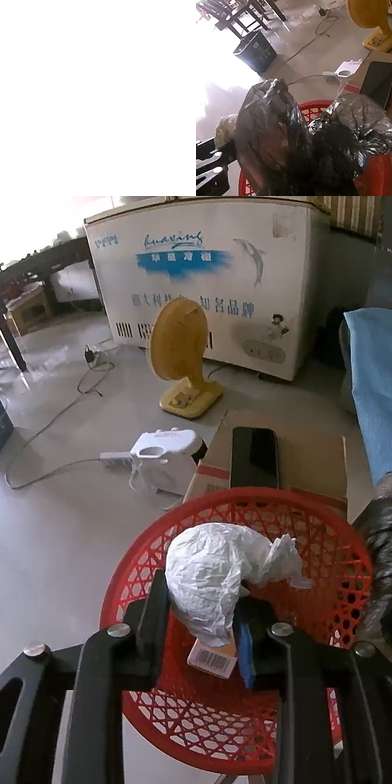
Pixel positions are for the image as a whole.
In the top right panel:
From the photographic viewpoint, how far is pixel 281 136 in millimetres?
94

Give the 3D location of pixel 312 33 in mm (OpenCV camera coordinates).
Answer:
(154, -569, 1485)

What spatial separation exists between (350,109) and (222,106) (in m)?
1.744

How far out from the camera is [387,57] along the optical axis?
398mm

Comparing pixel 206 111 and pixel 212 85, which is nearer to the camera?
pixel 206 111

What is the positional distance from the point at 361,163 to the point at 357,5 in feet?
3.077

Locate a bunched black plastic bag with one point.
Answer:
(292, 138)

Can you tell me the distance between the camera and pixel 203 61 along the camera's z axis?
10.635ft

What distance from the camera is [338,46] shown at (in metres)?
1.196

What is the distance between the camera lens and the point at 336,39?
1253 mm

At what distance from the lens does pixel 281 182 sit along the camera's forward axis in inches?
3.49

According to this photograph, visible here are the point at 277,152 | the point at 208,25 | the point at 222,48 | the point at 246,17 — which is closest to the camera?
the point at 277,152

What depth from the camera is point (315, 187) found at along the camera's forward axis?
90mm

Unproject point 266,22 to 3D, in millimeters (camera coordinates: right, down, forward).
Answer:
(-387, -1060, 2315)

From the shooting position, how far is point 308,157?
0.313 ft

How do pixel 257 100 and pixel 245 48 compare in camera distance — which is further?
pixel 245 48

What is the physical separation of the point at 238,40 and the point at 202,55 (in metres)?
1.665

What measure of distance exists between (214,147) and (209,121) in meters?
1.727
